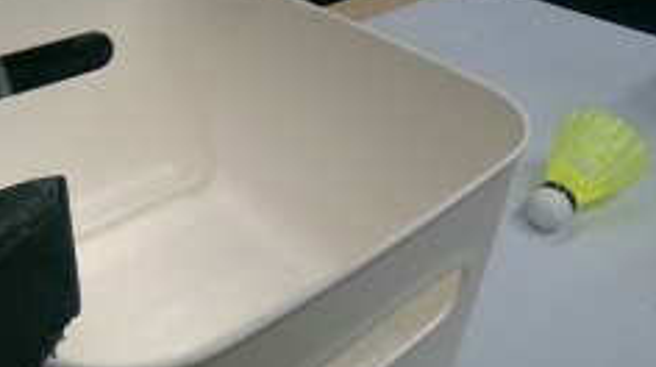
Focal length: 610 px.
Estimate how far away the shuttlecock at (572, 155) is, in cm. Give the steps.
Actual size ~ 5.2 cm
Edges: (557, 130), (598, 199)
Size in the image = sqrt((598 - 557)**2 + (199 - 130)**2) = 80 px
Distance = focal length * actual size / size in the image = 610 * 5.2 / 80 = 39.6 cm
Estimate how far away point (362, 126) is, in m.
0.289
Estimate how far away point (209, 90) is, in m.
0.380
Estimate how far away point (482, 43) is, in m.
0.636
